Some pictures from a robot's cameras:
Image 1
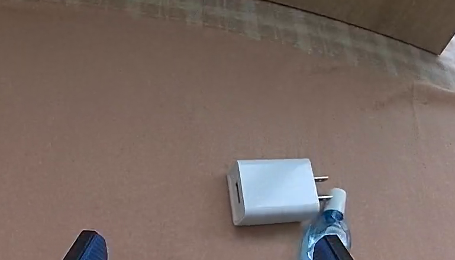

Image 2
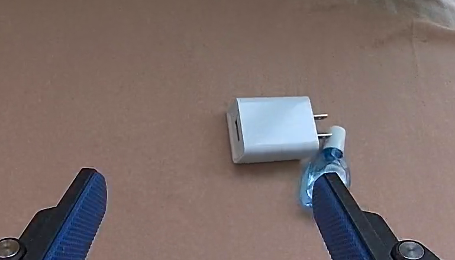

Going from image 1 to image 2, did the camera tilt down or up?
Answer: down
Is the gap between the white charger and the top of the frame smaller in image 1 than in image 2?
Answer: no
